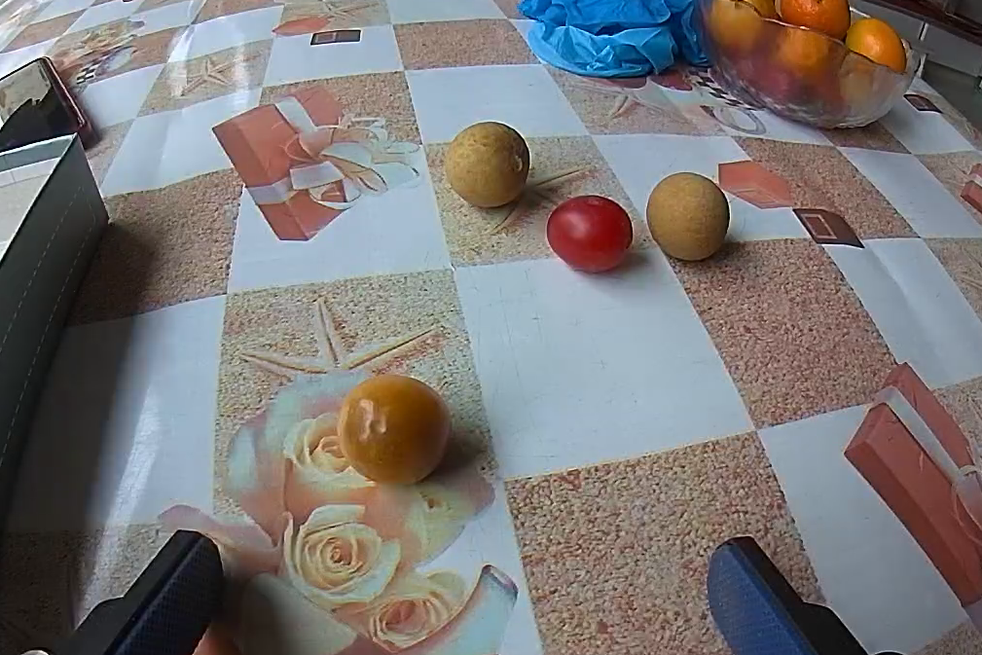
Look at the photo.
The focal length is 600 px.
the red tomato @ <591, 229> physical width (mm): 23
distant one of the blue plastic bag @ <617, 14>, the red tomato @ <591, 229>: blue plastic bag
